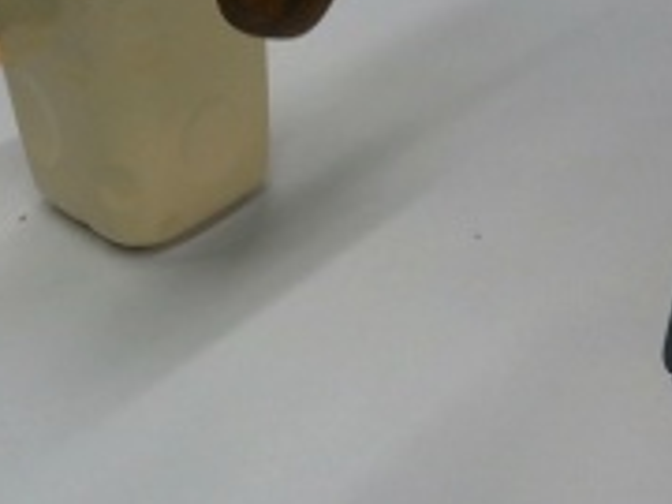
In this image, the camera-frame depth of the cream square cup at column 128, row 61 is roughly 256 mm.
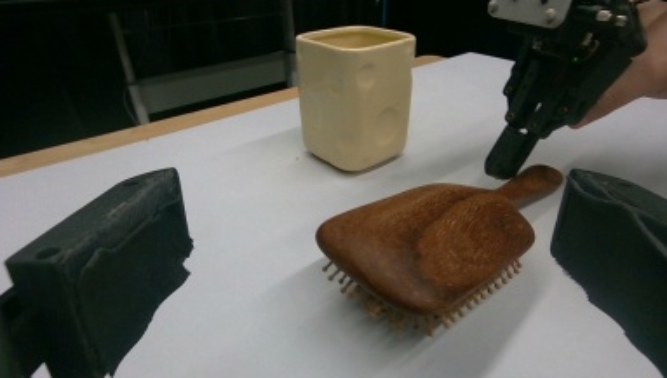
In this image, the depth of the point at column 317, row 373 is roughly 182 mm.
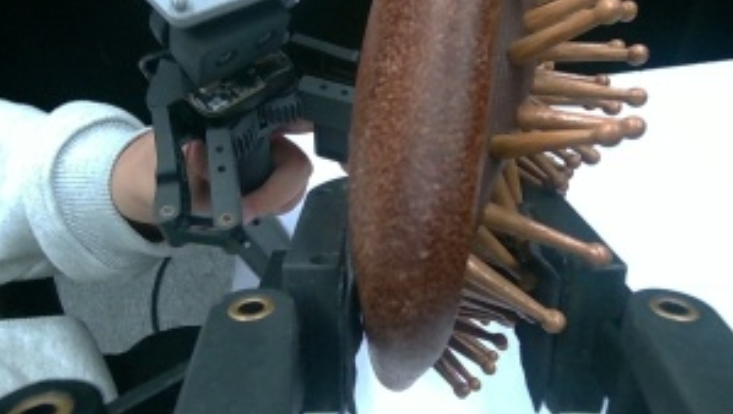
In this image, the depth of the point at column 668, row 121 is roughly 441 mm.
